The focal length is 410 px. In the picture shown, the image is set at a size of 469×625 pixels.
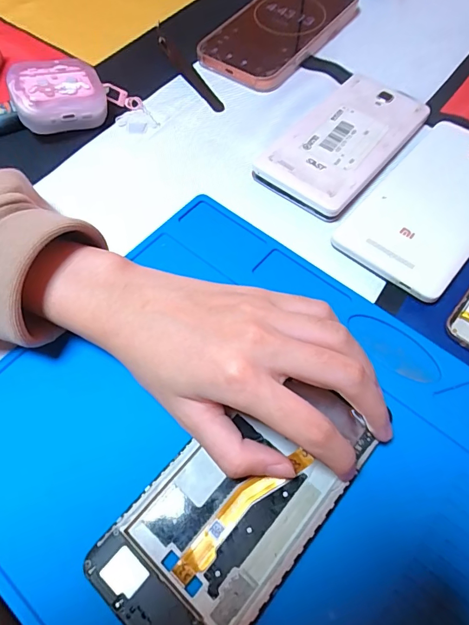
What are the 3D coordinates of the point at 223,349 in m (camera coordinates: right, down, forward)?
(-0.005, 0.016, 0.177)

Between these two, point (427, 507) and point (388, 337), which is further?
point (388, 337)

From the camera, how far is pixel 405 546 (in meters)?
0.186

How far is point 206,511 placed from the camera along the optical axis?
19.1 cm

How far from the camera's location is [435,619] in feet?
0.569

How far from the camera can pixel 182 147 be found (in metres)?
0.316

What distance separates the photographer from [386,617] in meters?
0.174

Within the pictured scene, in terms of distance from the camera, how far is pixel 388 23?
1.295ft

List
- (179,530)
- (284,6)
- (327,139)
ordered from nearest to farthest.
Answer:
(179,530) → (327,139) → (284,6)

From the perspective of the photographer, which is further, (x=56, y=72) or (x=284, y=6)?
(x=284, y=6)

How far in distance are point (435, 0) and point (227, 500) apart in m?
0.501

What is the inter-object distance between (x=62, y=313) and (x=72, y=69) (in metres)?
0.217

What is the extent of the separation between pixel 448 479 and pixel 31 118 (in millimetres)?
350

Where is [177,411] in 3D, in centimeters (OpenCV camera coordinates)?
(-2.7, 4.7, 19.2)

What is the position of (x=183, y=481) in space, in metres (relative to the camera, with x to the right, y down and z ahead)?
(-0.025, 0.081, 0.196)

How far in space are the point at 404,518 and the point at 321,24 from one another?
399mm

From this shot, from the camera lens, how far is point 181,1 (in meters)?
0.413

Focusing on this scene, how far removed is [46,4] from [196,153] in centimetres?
27.5

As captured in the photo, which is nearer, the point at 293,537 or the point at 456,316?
the point at 293,537

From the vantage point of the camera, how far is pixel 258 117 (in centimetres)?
32.7

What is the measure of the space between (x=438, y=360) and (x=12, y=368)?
0.237m

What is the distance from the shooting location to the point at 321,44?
37.3cm

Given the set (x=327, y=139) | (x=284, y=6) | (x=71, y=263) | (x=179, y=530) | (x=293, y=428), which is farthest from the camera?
(x=284, y=6)
